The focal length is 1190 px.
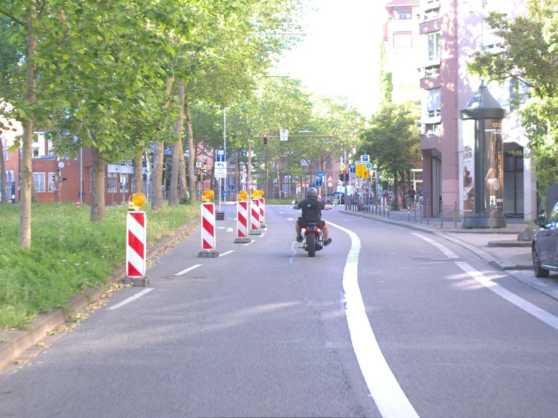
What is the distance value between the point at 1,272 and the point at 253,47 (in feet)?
139

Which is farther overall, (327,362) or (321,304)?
(321,304)

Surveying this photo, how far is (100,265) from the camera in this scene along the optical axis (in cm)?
1691

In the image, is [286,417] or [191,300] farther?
[191,300]

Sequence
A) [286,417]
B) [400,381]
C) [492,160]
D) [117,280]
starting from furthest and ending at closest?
[492,160], [117,280], [400,381], [286,417]

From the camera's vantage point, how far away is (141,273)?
18901 mm

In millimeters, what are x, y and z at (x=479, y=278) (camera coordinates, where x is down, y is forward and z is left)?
(1214, 21119, -3542)

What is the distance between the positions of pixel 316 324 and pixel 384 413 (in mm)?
5320

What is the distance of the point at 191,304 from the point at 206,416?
7604 millimetres

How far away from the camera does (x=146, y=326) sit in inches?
523

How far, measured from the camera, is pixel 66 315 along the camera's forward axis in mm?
13003

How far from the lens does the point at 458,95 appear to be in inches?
2197

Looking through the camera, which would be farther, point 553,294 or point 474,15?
point 474,15

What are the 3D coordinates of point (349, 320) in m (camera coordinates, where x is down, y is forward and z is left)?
(1.30, 13.94, -0.82)

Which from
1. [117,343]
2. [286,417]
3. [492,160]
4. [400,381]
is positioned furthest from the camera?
[492,160]

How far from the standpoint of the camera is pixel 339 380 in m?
9.54

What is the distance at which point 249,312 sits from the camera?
48.5ft

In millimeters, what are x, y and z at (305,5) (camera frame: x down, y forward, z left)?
(-8849, 52206, -1158)

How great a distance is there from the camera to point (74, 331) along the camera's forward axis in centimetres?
1265

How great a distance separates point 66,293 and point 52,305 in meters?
1.04

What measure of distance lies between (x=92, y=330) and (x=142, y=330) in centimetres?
54

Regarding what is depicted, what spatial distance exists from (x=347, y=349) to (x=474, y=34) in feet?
148

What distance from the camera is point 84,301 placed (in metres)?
14.7
